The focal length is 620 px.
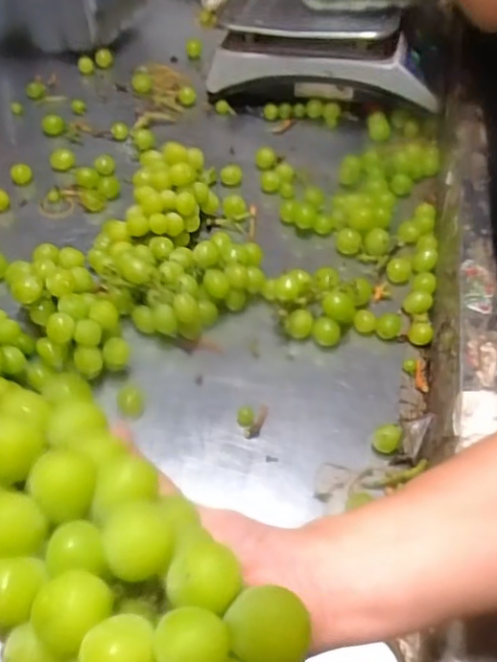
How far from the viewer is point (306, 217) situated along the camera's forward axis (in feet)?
2.392

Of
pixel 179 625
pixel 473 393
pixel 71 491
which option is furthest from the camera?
pixel 473 393

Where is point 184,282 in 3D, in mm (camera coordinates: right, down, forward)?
(-60, -44, 591)

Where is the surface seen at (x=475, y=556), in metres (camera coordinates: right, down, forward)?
(0.100, 0.100, 0.271)

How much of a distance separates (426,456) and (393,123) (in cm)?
53.0

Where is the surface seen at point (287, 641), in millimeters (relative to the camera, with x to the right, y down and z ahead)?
(13, 101, 194)

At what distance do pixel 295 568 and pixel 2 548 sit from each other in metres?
0.117

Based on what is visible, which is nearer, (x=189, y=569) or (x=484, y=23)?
(x=189, y=569)

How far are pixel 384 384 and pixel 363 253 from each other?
0.182 m

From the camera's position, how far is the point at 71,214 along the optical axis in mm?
703

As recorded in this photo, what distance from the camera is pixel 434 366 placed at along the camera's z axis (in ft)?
1.904

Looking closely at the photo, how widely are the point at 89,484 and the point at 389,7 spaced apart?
841 millimetres

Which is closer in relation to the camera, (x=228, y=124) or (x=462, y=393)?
(x=462, y=393)

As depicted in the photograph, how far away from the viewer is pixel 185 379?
584 millimetres

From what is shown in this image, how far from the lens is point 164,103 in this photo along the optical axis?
2.901ft

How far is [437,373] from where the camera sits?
1.841 ft

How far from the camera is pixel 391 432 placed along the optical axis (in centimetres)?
52.2

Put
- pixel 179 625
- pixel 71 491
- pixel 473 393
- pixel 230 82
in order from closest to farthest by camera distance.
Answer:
pixel 179 625, pixel 71 491, pixel 473 393, pixel 230 82

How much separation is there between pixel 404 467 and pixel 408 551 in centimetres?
25.3

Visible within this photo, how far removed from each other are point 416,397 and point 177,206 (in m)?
0.300

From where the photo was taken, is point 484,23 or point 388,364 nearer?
point 388,364

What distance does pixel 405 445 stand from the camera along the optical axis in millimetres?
523

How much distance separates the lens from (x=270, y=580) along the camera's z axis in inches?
9.76
